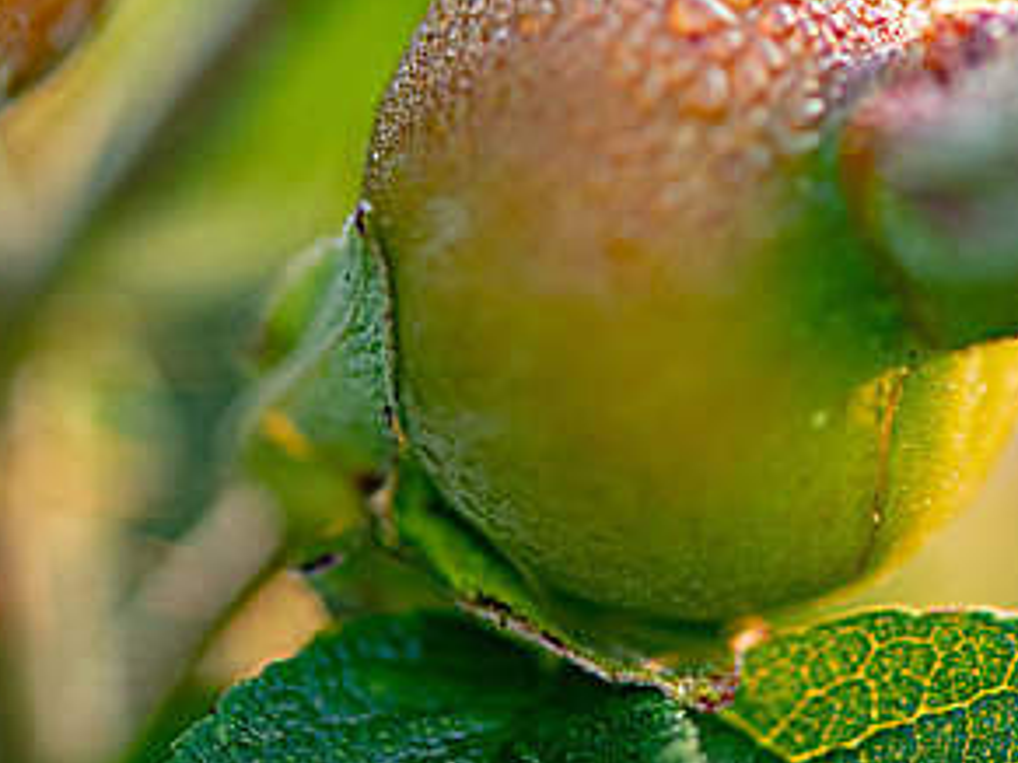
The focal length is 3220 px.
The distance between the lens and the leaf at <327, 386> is 10.5cm.
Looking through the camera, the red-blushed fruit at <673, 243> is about 9.4cm away.
